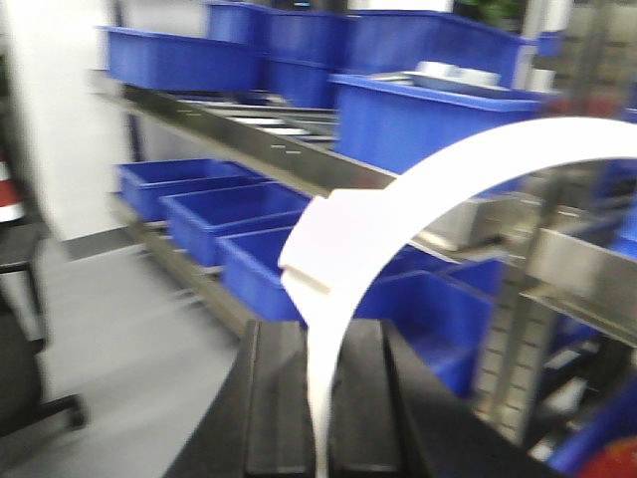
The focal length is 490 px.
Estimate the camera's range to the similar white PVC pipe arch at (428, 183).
approx. 9.8 centimeters
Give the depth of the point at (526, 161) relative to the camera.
approx. 9.9 centimeters
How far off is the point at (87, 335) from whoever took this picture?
approx. 190.0 centimeters
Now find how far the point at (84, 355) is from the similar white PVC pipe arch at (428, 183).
approx. 196.5 centimeters
